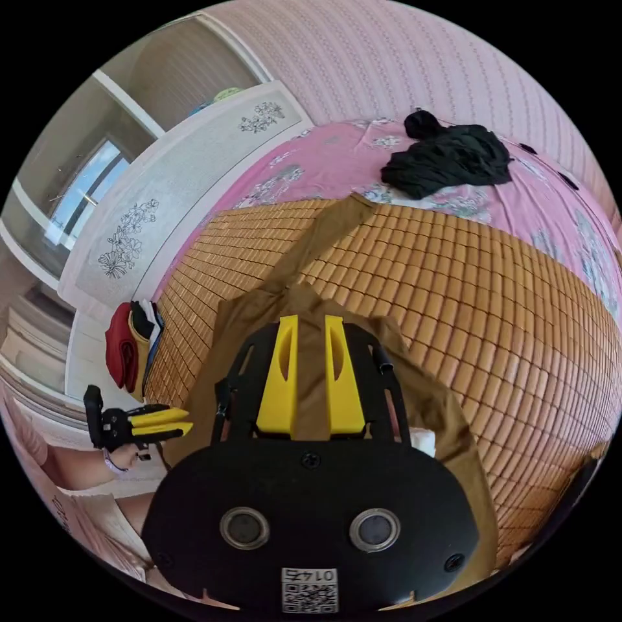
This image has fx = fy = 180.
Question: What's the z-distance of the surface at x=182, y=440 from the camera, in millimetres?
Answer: roughly 313 millimetres

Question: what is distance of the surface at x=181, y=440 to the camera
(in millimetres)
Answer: roughly 313 millimetres

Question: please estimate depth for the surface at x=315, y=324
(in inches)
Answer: roughly 10 inches

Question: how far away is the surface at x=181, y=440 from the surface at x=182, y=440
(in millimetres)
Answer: roughly 4 millimetres

